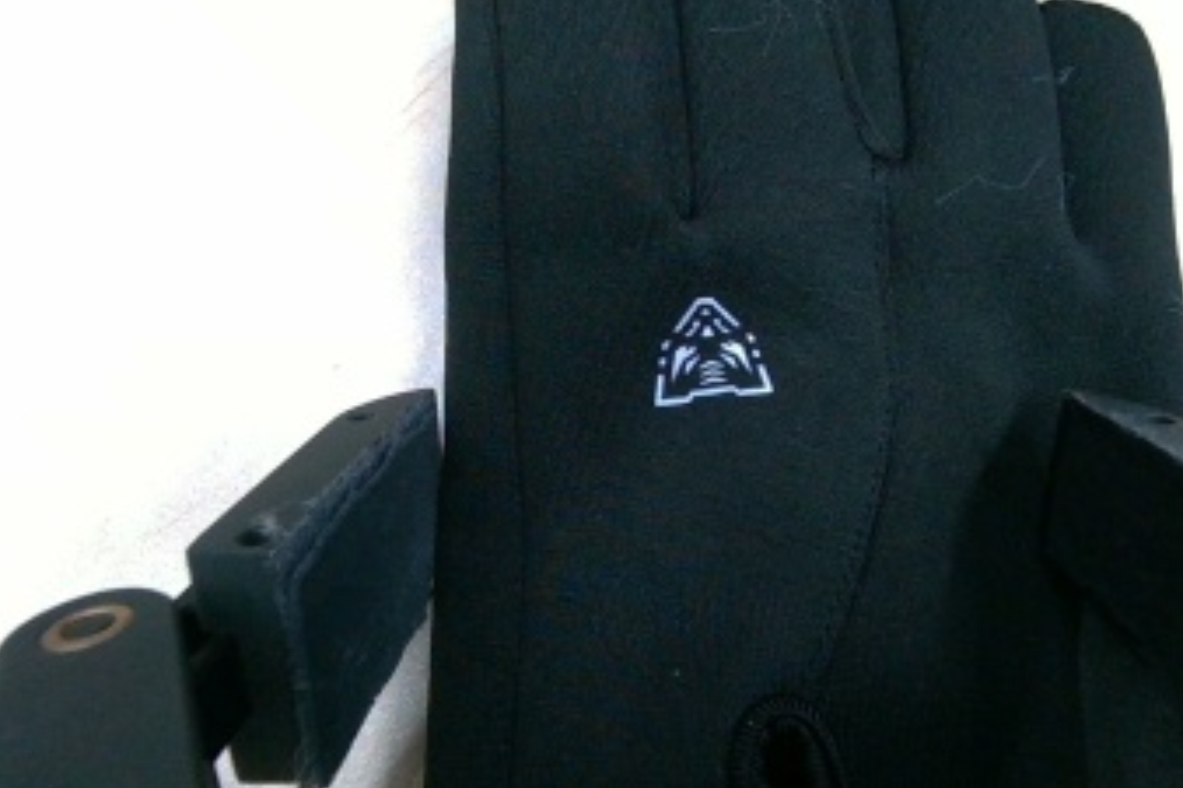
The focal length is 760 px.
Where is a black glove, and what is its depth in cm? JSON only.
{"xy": [810, 211], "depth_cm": 10.0}
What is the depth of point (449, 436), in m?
0.093
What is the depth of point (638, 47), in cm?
10.5
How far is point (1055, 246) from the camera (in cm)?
10.4
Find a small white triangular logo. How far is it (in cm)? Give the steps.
Position in the image: (712, 365)
Edge pixels: (660, 355), (757, 343)
Size in pixels = sqrt((757 - 660)**2 + (355 - 343)**2) = 98 px
Real size ~ 1.2 cm
Distance from the camera = focal length * real size / size in pixels = 760 * 1.2 / 98 = 9.3 cm
